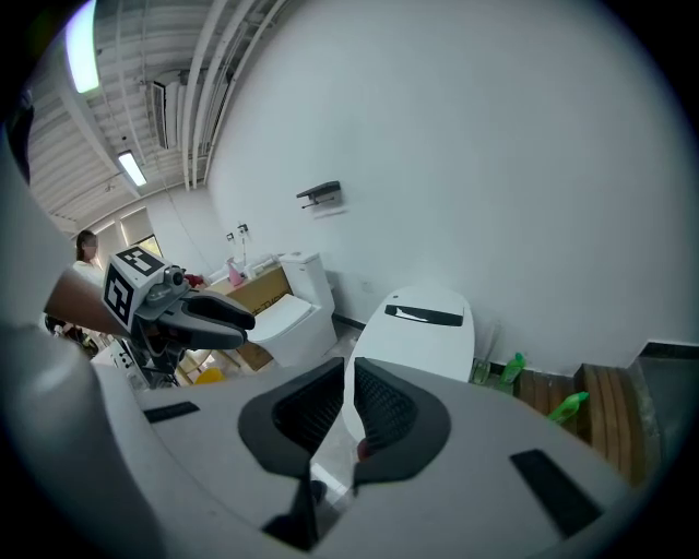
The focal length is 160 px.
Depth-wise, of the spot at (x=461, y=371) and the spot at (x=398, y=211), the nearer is the spot at (x=461, y=371).
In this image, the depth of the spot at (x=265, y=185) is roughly 129.6 centimetres.
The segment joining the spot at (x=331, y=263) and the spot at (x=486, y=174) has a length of 100.8 centimetres.
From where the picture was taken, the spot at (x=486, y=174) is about 41.1 centimetres away.
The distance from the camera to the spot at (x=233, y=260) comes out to 109.3 centimetres.
